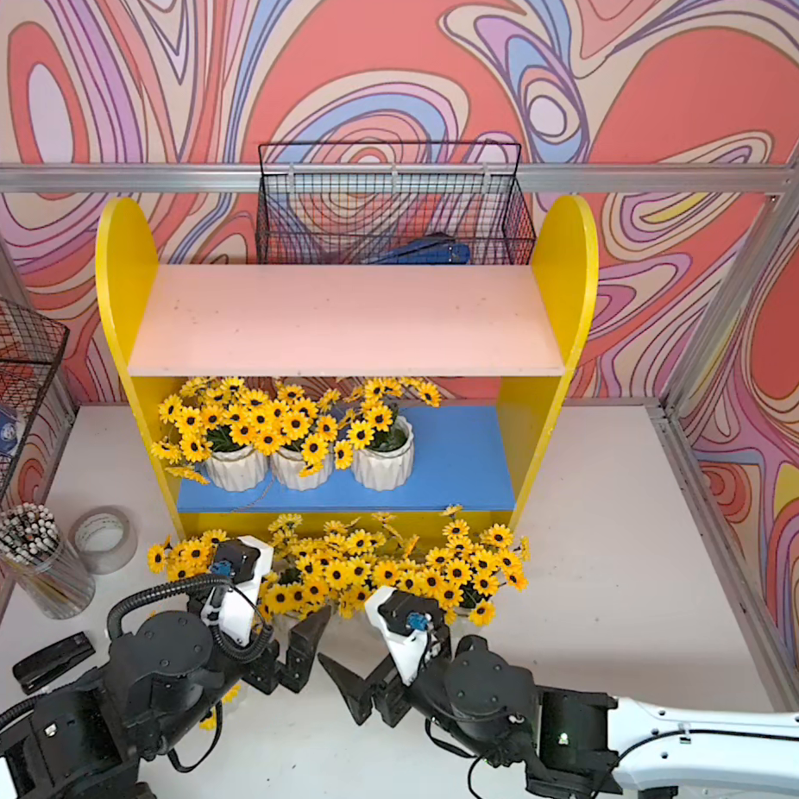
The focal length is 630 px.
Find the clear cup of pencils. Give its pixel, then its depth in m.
(26, 537), 0.815 m
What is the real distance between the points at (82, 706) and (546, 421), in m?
0.58
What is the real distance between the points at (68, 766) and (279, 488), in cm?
50.9
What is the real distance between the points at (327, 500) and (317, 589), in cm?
14.5
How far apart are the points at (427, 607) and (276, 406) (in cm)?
31.7
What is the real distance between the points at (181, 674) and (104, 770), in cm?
9.2
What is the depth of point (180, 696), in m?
0.47
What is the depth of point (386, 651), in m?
0.59
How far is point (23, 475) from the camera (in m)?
1.10
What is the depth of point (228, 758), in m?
0.84
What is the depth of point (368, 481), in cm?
90.3
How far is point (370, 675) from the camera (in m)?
0.61
